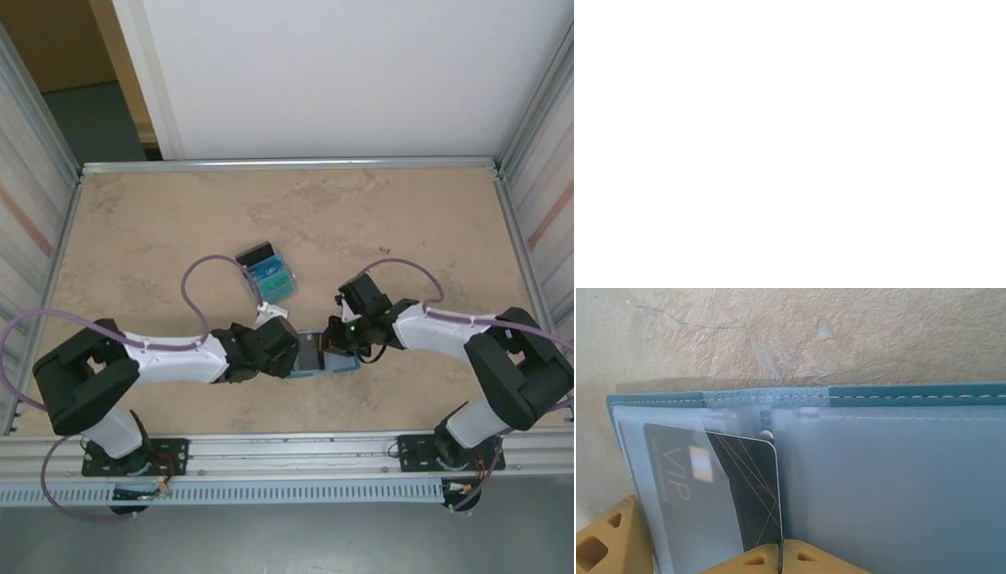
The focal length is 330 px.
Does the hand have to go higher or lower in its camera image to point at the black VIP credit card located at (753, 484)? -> up
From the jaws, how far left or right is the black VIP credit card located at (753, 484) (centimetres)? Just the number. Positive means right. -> -0.9
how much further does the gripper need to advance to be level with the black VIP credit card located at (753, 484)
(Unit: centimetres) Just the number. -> 1.1
